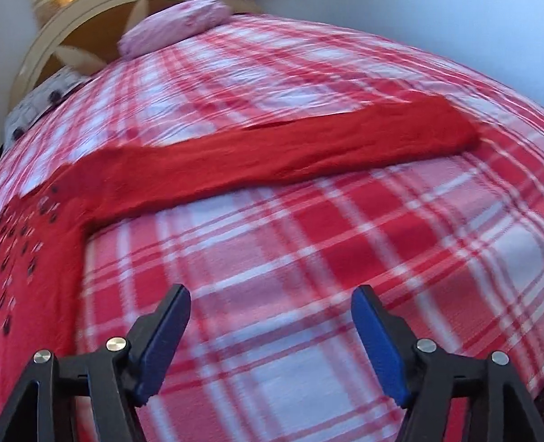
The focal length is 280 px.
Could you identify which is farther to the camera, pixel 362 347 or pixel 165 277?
pixel 165 277

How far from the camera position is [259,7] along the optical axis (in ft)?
4.649

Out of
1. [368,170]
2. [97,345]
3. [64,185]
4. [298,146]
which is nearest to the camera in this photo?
[97,345]

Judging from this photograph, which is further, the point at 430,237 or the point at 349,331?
the point at 430,237

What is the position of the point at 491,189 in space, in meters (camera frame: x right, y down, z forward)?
(0.173, -0.024, 0.167)

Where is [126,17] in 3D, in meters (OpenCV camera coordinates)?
(-0.871, -1.209, 1.151)

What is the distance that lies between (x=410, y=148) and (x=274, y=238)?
138 millimetres

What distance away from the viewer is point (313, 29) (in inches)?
25.71

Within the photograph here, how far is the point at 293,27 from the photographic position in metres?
0.704

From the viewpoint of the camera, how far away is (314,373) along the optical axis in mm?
128

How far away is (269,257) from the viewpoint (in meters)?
0.175

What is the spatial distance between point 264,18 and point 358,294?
1327 mm

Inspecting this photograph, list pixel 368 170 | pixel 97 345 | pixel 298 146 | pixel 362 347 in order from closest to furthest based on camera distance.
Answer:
pixel 362 347
pixel 97 345
pixel 368 170
pixel 298 146

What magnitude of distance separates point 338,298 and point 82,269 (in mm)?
212

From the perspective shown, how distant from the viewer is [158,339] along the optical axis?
0.078 meters

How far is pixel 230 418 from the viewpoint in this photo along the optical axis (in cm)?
12.1

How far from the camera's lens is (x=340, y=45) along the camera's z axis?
49.2cm

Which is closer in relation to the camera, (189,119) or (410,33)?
(189,119)

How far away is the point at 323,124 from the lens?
0.886ft

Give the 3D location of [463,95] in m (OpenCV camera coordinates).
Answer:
(0.250, -0.162, 0.270)

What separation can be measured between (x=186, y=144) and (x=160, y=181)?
7.3 centimetres

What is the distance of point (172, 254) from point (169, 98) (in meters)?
0.388

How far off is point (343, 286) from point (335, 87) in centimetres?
29.6
